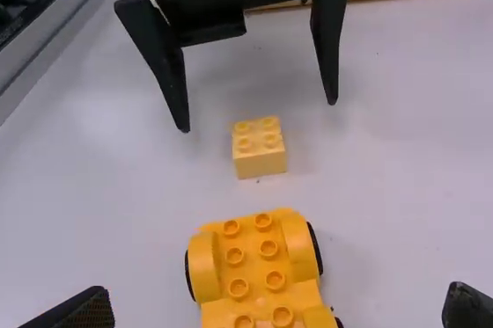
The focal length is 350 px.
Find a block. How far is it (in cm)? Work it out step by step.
Pixel: (258, 144)
Opposite edges: (253, 120), (262, 175)
Apparent size = sqrt((262 - 253)^2 + (175 - 120)^2) = 56 px
Actual size ≈ 3.7 cm
Distance from the camera = focal length * actual size / apparent size = 350 * 3.7 / 56 = 23.1 cm
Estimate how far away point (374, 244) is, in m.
0.179
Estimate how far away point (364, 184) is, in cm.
20.6
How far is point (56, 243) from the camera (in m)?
0.203
